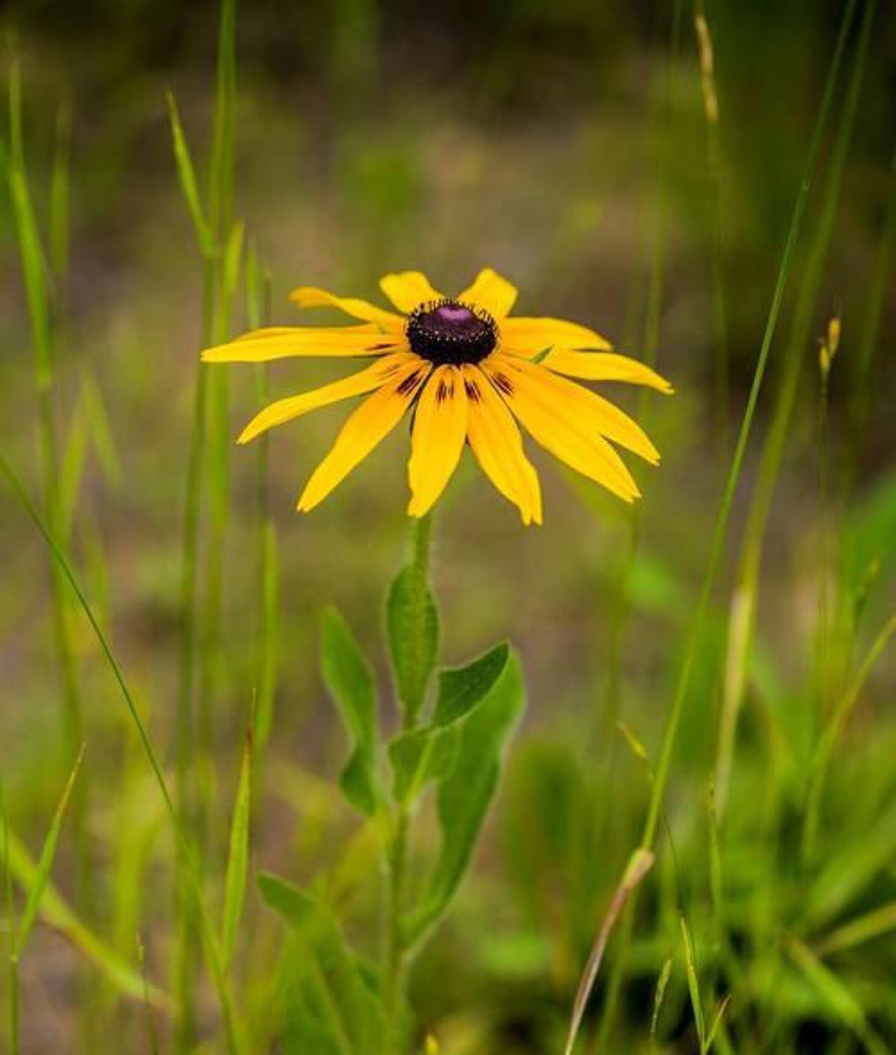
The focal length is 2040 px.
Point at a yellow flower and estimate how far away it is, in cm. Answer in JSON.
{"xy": [457, 389], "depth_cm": 33.7}
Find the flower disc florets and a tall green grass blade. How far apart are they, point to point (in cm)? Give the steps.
Flower disc florets: pixel (452, 332), depth ≈ 34.6 cm
Tall green grass blade: pixel (728, 502), depth ≈ 35.1 cm
Offset across the image ≈ 5.6 cm
Depth offset = 35.1 - 34.6 = 0.5 cm
Total distance = sqrt(offset across the image^2 + depth offset^2) = sqrt(5.6^2 + 0.5^2) = 5.6 cm
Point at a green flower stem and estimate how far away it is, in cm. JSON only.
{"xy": [400, 808], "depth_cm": 36.8}
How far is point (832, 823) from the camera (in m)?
0.494
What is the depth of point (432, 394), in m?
0.335
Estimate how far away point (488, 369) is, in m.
0.345
